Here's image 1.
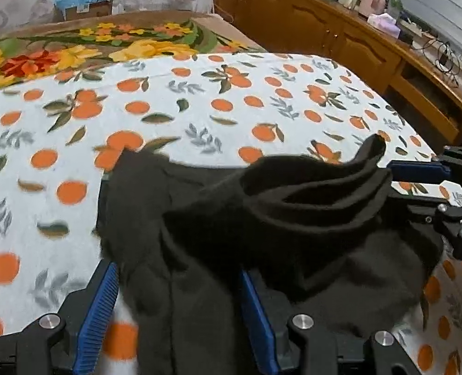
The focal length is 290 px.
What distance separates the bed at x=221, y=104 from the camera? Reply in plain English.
About 26 centimeters.
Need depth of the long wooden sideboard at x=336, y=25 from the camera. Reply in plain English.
Its depth is about 122 centimeters.
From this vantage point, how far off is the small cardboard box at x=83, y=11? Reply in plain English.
The small cardboard box at x=83, y=11 sits about 126 centimeters away.
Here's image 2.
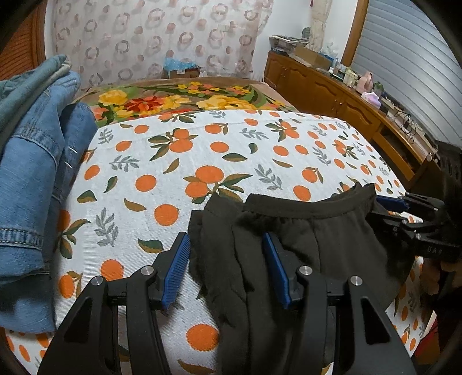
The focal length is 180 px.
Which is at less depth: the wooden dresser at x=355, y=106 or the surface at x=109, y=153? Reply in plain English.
The surface at x=109, y=153 sits closer.
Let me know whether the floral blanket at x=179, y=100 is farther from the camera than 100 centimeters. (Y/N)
N
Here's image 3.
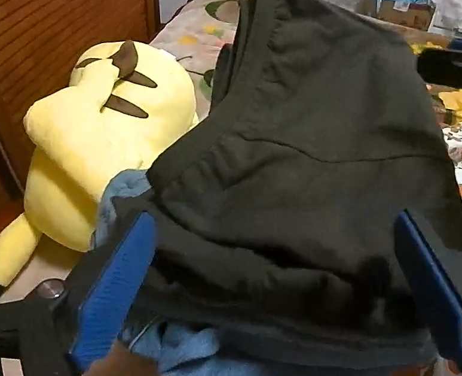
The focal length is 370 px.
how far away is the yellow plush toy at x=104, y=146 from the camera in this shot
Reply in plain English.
That's 46 centimeters.
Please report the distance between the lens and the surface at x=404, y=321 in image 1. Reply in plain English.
Its depth is about 16 centimeters.
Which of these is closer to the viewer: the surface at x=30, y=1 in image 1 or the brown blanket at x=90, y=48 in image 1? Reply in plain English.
The brown blanket at x=90, y=48 in image 1 is nearer.
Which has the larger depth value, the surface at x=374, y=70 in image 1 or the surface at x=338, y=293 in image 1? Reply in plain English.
The surface at x=374, y=70 in image 1 is further.
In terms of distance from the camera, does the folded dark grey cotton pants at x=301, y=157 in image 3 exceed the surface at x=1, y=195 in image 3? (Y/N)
N
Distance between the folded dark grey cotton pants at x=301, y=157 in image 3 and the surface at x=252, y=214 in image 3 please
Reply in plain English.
I'd say 4 centimeters.
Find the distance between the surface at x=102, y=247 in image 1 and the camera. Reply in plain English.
Roughly 14 centimeters.
